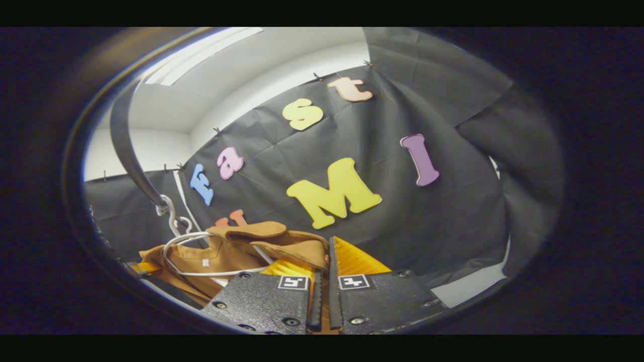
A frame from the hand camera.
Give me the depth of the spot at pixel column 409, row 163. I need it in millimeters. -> about 531 mm
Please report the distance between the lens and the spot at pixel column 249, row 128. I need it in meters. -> about 0.650 m
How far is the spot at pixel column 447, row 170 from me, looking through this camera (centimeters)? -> about 49.0 cm
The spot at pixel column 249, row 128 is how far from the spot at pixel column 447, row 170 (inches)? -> about 38.8 in
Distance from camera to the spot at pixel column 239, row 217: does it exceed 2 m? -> no
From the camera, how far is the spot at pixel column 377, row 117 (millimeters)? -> about 517 mm
